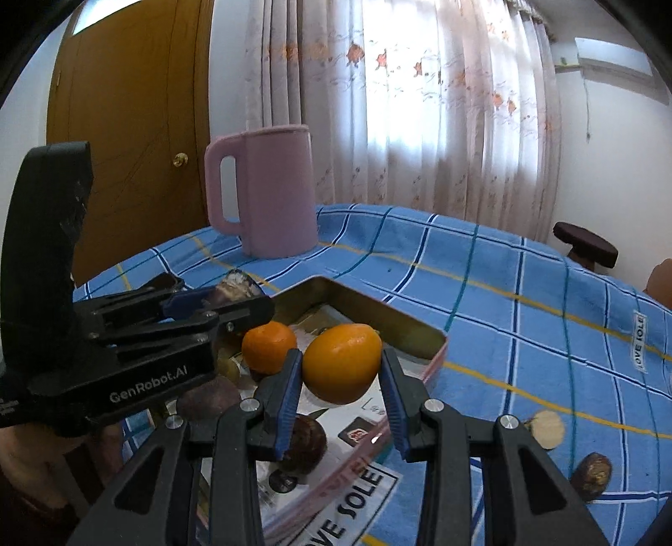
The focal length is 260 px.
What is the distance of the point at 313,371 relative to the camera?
0.346 feet

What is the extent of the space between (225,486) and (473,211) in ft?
5.186

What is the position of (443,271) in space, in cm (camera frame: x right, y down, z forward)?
(14.7, -2.4, 34.2)

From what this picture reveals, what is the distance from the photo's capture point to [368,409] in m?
0.174

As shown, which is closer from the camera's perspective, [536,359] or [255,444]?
[255,444]

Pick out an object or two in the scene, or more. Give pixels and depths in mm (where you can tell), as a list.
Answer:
- tin (378, 310): 223 mm
- brown fruit (593, 471)
- orange fruit (341, 366): 103 mm

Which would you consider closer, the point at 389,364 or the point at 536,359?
the point at 389,364

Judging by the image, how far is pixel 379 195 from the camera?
112.6cm

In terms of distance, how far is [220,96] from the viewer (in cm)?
71.5

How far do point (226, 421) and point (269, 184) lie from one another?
359 millimetres

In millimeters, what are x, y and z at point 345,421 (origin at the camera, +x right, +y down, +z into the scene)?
(4, 95, 167)

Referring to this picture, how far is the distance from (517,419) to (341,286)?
19.9 centimetres

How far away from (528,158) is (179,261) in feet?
7.054

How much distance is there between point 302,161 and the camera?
36.2 cm

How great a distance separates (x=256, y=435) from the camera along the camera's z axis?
67 millimetres

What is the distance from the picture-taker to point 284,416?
76mm

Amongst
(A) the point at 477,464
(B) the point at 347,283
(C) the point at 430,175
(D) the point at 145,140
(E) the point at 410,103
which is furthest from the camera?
(C) the point at 430,175

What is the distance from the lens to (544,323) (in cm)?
24.0
